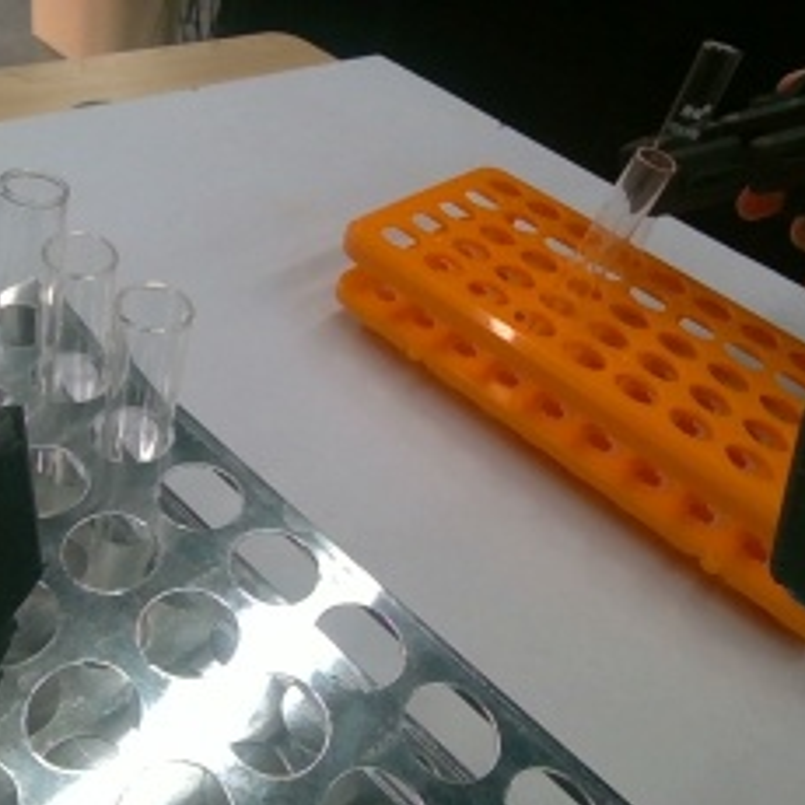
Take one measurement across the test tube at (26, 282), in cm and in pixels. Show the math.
Actual span ≈ 4.1 cm
Edges: (22, 345), (34, 174)
Span in pixels = sqrt((34 - 22)^2 + (345 - 174)^2) = 171 px
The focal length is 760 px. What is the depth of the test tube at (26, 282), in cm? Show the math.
Distance = focal length * actual span / span in pixels = 760 * 4.1 / 171 = 18.2 cm
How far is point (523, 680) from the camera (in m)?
0.234
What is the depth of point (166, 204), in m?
0.382
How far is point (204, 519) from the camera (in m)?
0.160
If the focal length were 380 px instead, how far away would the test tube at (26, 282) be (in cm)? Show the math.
Distance = focal length * actual span / span in pixels = 380 * 4.1 / 171 = 9.1 cm
